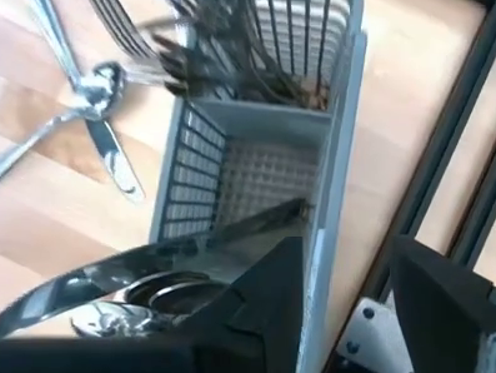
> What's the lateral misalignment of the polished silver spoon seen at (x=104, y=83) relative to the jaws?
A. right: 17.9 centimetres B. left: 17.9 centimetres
B
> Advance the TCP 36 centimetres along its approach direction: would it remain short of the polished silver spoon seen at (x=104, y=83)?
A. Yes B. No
B
